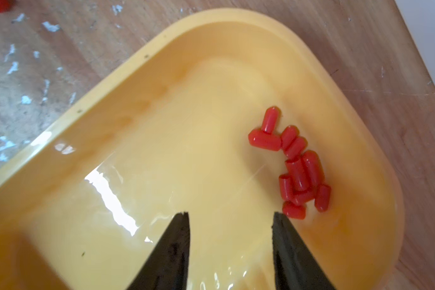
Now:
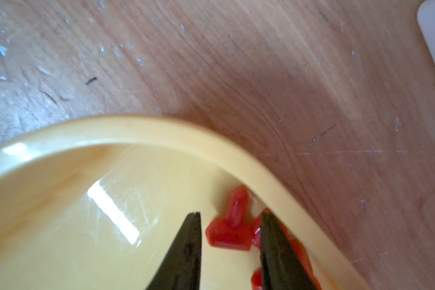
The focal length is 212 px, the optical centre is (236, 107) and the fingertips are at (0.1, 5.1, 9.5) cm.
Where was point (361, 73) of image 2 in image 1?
[354, 33]
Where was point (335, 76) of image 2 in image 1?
[336, 35]
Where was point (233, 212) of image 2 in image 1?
[268, 123]
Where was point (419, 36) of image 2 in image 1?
[395, 9]
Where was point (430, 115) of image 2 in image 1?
[406, 66]
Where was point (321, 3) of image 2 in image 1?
out of view
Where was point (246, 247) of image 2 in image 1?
[278, 146]
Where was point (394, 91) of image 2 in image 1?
[379, 47]
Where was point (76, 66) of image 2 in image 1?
[164, 20]
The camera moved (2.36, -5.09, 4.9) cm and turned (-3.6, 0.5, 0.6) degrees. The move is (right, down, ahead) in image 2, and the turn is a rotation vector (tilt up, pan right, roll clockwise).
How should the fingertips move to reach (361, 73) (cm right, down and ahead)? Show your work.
In image 1: (354, 33)
Lens distortion: small, but non-square pixels can throw off triangulation
Estimated depth ≈ 12.6 cm
Right of the camera = (x - centre x) · depth / focal length = (361 - 236) · 12.6 / 212 = 7.4 cm
Down from the camera = (y - centre y) · depth / focal length = (73 - 107) · 12.6 / 212 = -2.0 cm
From the fingertips = (right, down, depth) - fingertips = (7.4, -2.0, 12.6) - (0.1, 5.1, 9.5) = (7.3, -7.1, 3.1) cm
Between the fingers? no
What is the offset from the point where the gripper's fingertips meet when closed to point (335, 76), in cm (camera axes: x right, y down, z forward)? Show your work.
In image 1: (336, 35)
Lens distortion: small
With the camera's turn undone = (336, 35) rotated by (3.6, -0.5, -0.6) degrees = (335, 19)
Disparity in y = 19 - 76 = -57 px
Pixels from centre = 19 - 107 = -88 px
Depth = (focal length · move down - pixels from centre · move ahead) / disparity = (212 · (-5.09) - (-88) · 4.9) / (-57) = (-1079.08 - (-431.2)) / (-57) = -647.88 / (-57) = 11.4 cm
Right of the camera ≈ 5.3 cm
Down from the camera ≈ -1.5 cm
From the fingertips = (right, down, depth) - fingertips = (5.3, -1.5, 11.4) - (0.1, 5.1, 9.5) = (5.2, -6.6, 1.9) cm
Between the fingers? no
